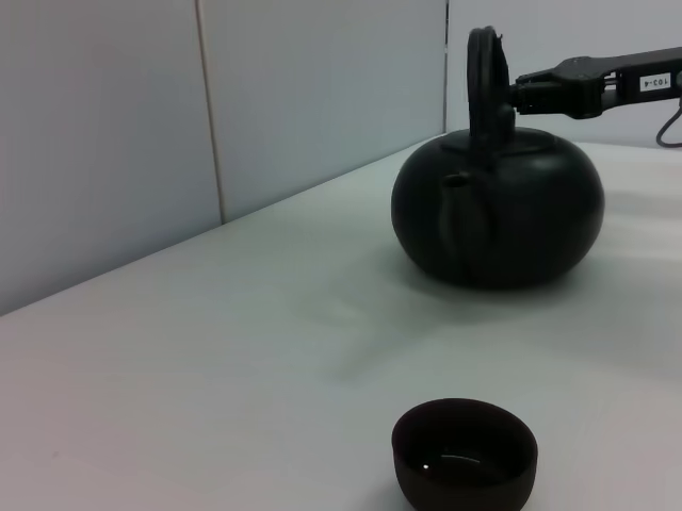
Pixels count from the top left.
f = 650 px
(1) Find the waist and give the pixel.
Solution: no waist visible
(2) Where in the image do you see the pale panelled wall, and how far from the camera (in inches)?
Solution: 214,127, 20.9in
